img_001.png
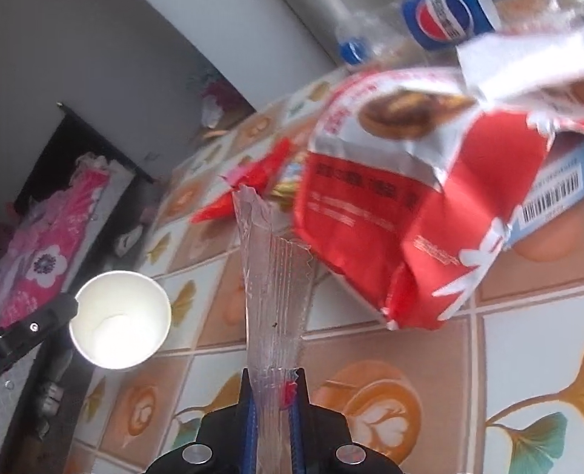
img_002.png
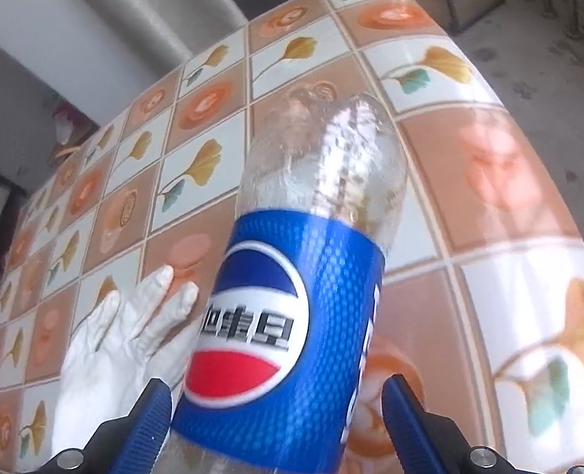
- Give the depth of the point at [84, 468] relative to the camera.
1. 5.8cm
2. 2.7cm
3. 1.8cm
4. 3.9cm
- 1
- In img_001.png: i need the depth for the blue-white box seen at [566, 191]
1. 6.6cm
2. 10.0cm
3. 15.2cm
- 3
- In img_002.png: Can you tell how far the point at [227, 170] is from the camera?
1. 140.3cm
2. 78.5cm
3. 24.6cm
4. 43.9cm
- 3
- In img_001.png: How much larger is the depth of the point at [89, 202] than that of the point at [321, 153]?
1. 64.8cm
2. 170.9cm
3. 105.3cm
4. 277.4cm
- 2
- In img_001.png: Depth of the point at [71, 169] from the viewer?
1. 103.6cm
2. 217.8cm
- 2
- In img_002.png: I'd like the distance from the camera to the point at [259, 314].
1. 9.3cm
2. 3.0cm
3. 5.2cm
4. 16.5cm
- 1
